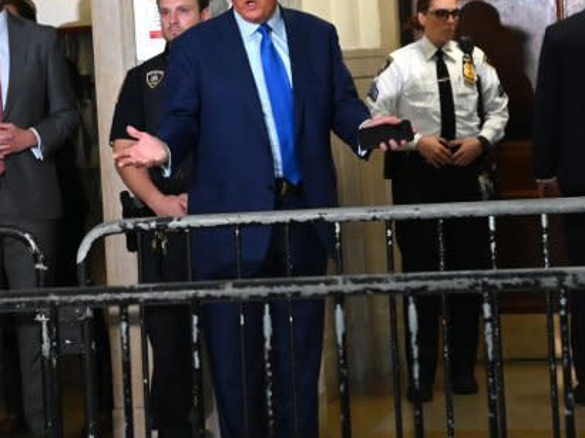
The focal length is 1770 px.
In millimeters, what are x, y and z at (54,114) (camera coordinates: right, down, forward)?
(-970, -427, 7209)

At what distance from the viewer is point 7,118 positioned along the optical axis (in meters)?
7.17

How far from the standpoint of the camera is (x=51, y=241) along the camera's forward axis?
728 cm

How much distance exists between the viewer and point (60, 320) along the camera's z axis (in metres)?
4.11

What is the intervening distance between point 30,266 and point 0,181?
0.38 m

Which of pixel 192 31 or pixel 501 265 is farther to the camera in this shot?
pixel 501 265

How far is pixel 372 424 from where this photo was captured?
25.9 ft

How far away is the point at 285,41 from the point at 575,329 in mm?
2742

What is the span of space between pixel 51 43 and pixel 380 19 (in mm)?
2078

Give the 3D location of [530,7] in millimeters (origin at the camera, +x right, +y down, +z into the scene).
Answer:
(1203, -1070, 9005)

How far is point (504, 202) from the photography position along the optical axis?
5.17m

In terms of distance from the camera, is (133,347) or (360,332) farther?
(360,332)

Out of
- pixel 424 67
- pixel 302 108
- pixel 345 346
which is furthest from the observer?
pixel 424 67

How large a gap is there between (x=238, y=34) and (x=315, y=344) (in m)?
1.05

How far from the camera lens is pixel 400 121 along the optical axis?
547cm

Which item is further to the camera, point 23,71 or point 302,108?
point 23,71

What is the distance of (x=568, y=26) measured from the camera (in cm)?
797

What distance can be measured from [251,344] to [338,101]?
2.85ft

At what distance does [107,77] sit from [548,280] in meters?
3.92

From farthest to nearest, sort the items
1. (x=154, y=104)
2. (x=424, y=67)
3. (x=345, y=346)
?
1. (x=424, y=67)
2. (x=154, y=104)
3. (x=345, y=346)

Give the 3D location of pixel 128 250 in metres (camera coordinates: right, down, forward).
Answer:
(-0.65, 0.13, 7.08)

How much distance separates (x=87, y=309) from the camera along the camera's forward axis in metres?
4.01

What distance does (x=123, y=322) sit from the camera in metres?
4.56
